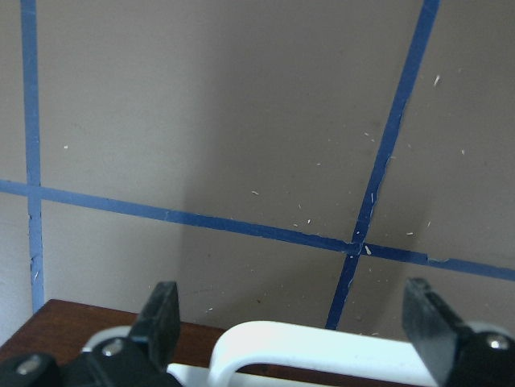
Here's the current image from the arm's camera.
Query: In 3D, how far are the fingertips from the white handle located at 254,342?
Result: Close to 3.4 cm.
